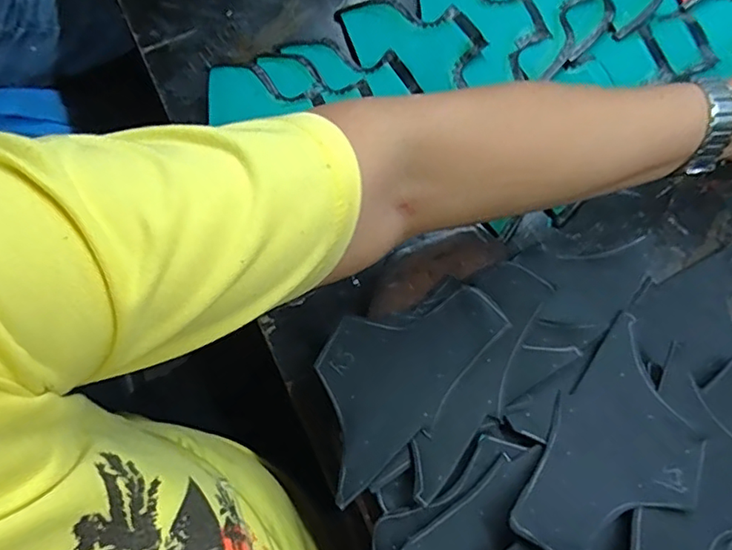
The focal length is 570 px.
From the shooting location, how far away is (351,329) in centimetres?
35.6

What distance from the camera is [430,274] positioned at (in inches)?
15.39

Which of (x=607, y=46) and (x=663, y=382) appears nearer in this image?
(x=663, y=382)

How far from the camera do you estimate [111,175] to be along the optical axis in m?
0.18

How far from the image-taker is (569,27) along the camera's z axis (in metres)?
0.44

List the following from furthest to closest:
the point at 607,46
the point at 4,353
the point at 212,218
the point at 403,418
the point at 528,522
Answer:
1. the point at 607,46
2. the point at 403,418
3. the point at 528,522
4. the point at 212,218
5. the point at 4,353

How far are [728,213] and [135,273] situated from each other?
1.379 ft

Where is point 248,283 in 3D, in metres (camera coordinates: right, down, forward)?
(-0.046, 0.003, 0.217)

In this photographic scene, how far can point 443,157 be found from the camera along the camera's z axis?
10.87 inches

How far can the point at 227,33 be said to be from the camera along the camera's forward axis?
485 millimetres

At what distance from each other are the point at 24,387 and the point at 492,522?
9.87 inches

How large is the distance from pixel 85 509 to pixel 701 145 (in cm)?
34.8

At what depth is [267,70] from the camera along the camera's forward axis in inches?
18.05

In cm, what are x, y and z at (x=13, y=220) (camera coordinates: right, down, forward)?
(-9.9, -1.5, 15.7)

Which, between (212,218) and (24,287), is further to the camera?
(212,218)

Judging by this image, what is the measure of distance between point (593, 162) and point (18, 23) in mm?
689

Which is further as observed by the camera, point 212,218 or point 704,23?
point 704,23

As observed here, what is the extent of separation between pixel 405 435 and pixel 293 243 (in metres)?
0.16

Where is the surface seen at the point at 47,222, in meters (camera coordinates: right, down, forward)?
(-0.093, -0.015, 0.162)

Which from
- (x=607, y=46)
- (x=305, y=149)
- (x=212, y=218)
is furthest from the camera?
(x=607, y=46)

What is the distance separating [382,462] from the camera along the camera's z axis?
1.071ft

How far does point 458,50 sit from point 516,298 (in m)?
0.21

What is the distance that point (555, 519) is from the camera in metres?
0.30
